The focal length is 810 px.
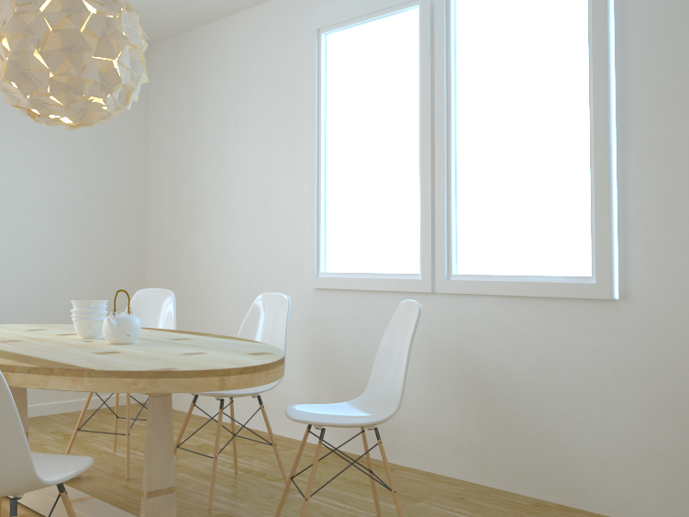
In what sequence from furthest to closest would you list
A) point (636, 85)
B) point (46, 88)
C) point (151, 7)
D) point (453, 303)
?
1. point (151, 7)
2. point (453, 303)
3. point (636, 85)
4. point (46, 88)

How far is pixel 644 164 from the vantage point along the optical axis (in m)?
3.32

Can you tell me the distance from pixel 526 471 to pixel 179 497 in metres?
1.56

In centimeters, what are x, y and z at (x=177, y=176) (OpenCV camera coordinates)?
(-121, -59, 583)

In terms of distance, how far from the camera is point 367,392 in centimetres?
337

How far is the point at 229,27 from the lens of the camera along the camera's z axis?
212 inches

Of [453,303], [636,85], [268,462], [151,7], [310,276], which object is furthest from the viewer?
[151,7]

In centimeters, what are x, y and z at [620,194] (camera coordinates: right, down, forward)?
(115, -27, 340)

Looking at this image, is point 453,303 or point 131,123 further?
point 131,123

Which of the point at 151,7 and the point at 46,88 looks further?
the point at 151,7

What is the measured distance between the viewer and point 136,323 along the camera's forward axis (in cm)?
318

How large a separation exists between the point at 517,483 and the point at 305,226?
1901mm

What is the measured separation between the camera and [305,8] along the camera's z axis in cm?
484

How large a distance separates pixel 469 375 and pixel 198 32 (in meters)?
3.19

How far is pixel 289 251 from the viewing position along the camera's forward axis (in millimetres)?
4926

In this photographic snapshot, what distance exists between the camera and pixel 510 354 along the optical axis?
3792 millimetres

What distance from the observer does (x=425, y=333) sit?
4.16m

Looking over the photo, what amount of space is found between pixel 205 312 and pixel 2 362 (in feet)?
9.74

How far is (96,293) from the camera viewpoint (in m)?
5.83

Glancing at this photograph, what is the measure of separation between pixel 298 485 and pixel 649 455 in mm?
1568

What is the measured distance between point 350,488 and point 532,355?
104cm

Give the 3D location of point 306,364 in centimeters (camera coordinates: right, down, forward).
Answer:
(-22, 62, 481)
